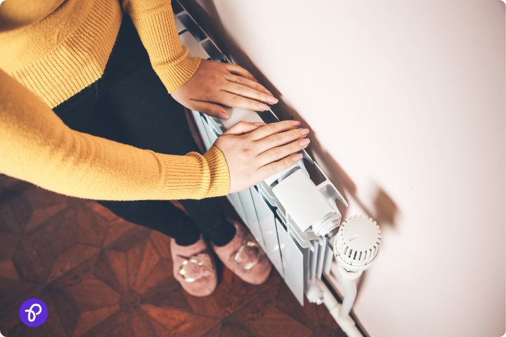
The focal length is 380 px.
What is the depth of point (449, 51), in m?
0.346
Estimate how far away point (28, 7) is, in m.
0.517
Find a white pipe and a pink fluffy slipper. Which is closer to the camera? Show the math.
White pipe: at (347, 296), depth ~ 74.0 cm
Pink fluffy slipper: at (244, 257), depth ~ 114.0 cm
Depths: 74.0 < 114.0
Closer: white pipe
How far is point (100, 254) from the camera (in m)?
1.279
